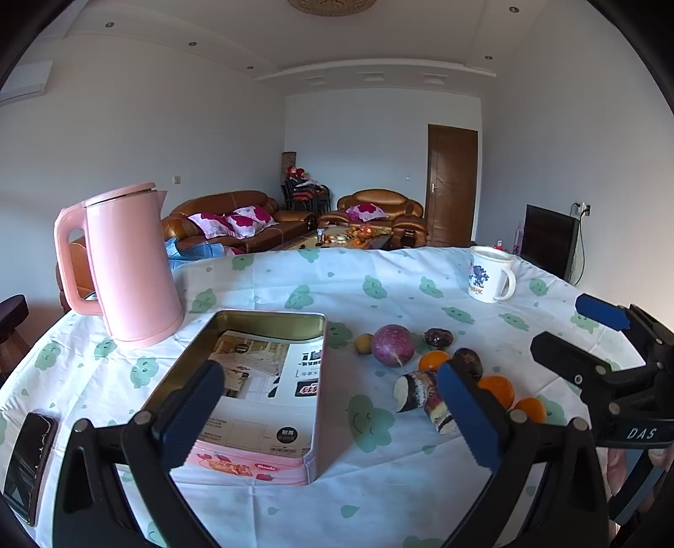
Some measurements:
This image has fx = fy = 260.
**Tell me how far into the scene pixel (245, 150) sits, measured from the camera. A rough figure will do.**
336 centimeters.

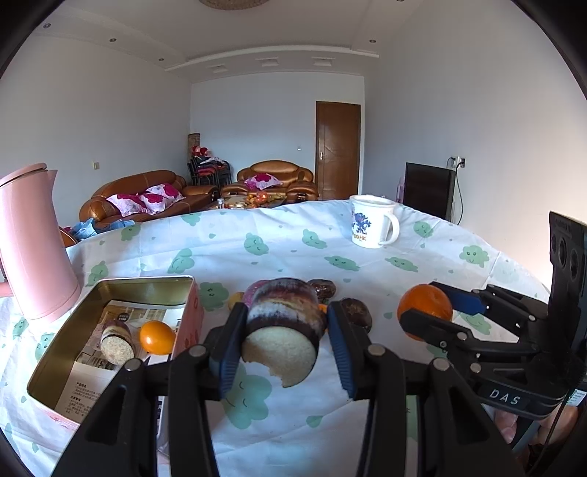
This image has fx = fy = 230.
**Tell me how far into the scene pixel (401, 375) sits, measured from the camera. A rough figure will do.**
6 centimeters.

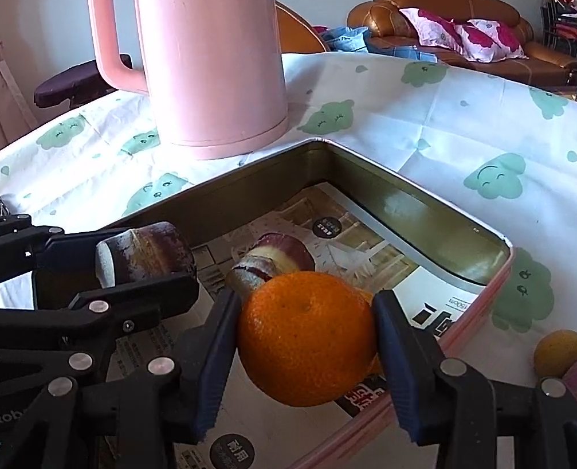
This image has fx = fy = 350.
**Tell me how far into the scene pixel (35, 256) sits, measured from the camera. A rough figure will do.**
13 centimeters.

